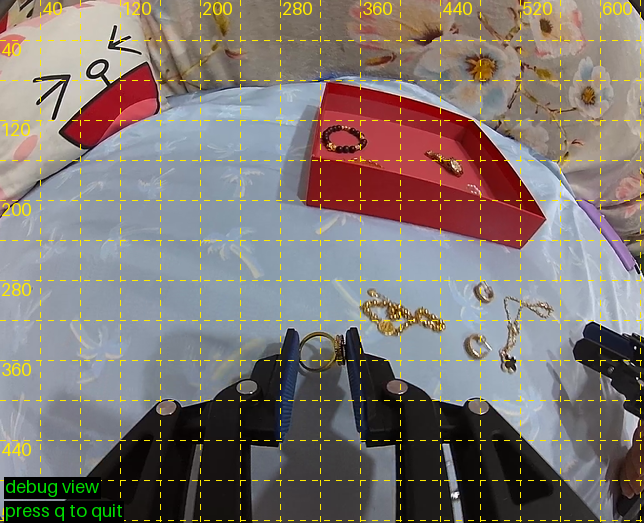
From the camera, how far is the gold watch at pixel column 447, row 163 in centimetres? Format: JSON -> {"answer_cm": 30.8}
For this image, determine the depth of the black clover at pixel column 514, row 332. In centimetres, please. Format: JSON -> {"answer_cm": 16.1}
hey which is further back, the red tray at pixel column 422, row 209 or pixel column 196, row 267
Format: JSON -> {"answer": "red tray at pixel column 422, row 209"}
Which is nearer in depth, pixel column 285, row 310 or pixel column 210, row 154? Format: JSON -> {"answer": "pixel column 285, row 310"}
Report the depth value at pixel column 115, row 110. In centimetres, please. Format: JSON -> {"answer_cm": 25.6}
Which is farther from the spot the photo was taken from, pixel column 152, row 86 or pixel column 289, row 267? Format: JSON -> {"answer": "pixel column 152, row 86"}
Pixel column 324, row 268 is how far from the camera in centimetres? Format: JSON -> {"answer_cm": 17.6}
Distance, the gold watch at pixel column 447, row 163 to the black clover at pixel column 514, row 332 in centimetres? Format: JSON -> {"answer_cm": 23.4}
